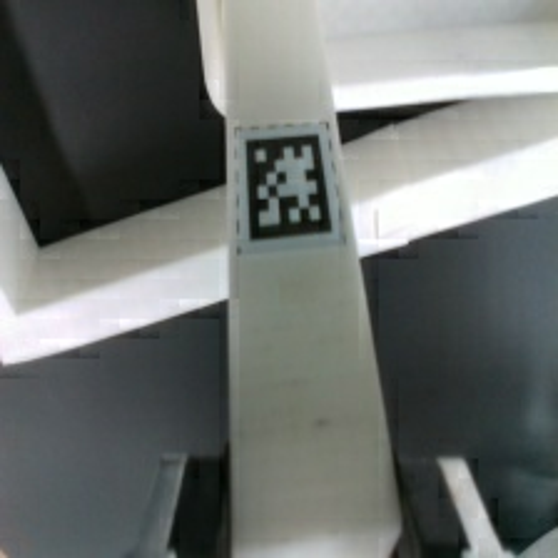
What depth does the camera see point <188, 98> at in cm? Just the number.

19.6

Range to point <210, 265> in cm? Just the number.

19.8

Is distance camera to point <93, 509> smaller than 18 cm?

Nope.

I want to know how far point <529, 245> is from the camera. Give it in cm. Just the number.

25.0

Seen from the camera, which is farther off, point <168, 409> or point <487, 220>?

point <168, 409>

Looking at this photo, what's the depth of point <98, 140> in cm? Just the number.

20.3

